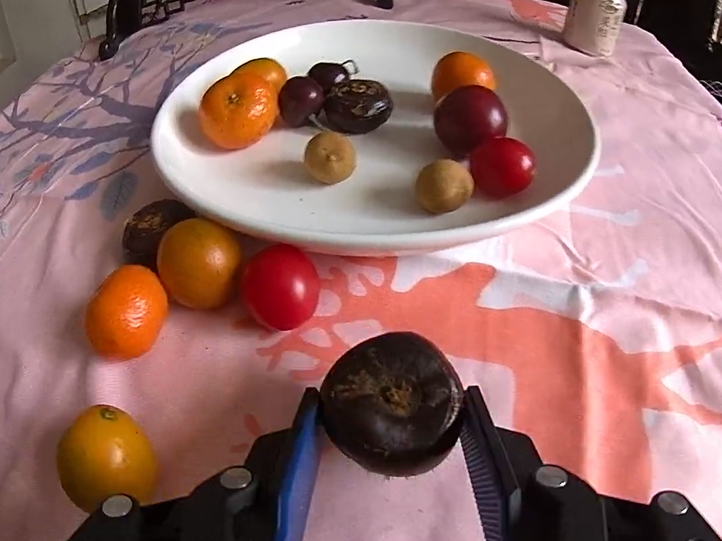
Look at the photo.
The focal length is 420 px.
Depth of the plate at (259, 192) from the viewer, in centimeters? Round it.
19cm

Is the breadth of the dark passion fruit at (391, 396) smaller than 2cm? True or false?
false

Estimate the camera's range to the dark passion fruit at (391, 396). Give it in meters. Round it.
0.11m

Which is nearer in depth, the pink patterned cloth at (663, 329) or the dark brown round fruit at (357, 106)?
the pink patterned cloth

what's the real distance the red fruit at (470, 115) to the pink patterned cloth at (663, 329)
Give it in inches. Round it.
5in

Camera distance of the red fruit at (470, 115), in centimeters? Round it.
20cm

